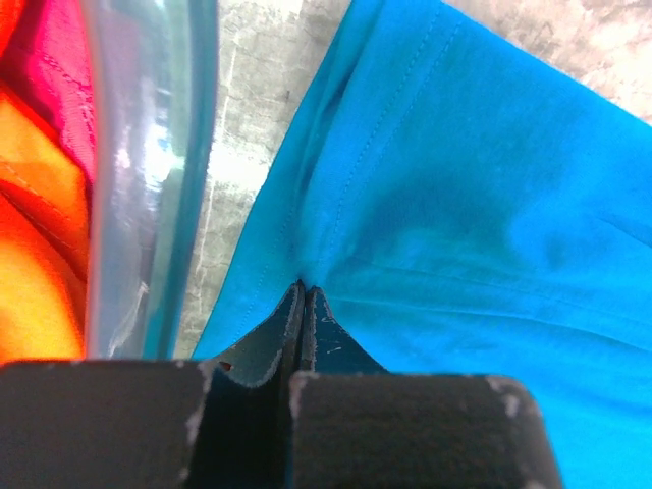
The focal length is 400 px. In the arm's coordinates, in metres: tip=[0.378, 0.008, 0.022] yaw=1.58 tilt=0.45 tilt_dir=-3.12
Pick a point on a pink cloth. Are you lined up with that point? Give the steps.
Pink cloth: at (46, 61)
Spot straight below the gripper: (309, 285)
Error right in the picture ≈ -0.066 m
Error up in the picture ≈ 0.080 m
Picture right, in the arm's axes = (cos(yaw), sin(yaw)) = (cos(1.58), sin(1.58)) = (-0.009, 1.000)
Picture up, in the arm's axes = (-sin(yaw), cos(yaw)) = (-1.000, -0.009)
Move = error right × picture right + error up × picture up = -0.066 × (-0.009, 1.000) + 0.080 × (-1.000, -0.009) = (-0.079, -0.067) m
Goal = tip + move = (0.378, 0.008) + (-0.079, -0.067) = (0.299, -0.059) m
Length of the move = √((-0.079)² + (-0.067)²) = 0.104 m
Lined up (within 0.02 m)? 0.104 ≥ 0.02, so no
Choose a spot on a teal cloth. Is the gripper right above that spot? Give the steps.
Teal cloth: at (455, 188)
Spot straight below the gripper: (309, 285)
Error right in the picture ≈ 0.049 m
Error up in the picture ≈ 0.042 m
Picture right, in the arm's axes = (cos(yaw), sin(yaw)) = (cos(1.58), sin(1.58)) = (-0.009, 1.000)
Picture up, in the arm's axes = (-sin(yaw), cos(yaw)) = (-1.000, -0.009)
Move = error right × picture right + error up × picture up = 0.049 × (-0.009, 1.000) + 0.042 × (-1.000, -0.009) = (-0.042, 0.049) m
Goal = tip + move = (0.378, 0.008) + (-0.042, 0.049) = (0.336, 0.057) m
Length of the move = √((-0.042)² + 0.049²) = 0.065 m
Lined up (within 0.02 m)? 0.065 ≥ 0.02, so no
